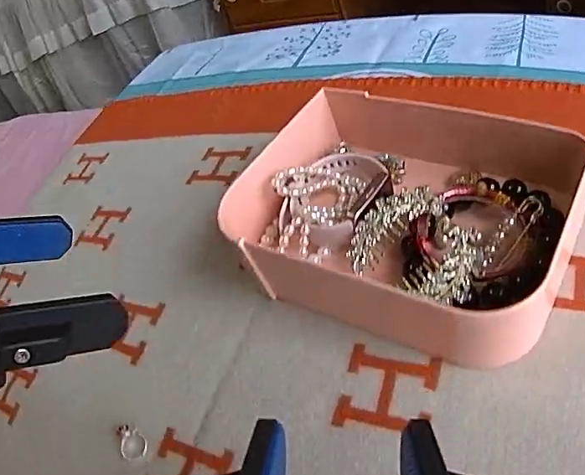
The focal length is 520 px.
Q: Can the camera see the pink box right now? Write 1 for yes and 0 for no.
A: 1
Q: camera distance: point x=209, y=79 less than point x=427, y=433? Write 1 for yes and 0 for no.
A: 0
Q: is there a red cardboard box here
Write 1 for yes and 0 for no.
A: 0
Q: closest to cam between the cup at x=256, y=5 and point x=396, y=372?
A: not in frame
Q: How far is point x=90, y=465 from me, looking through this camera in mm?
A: 251
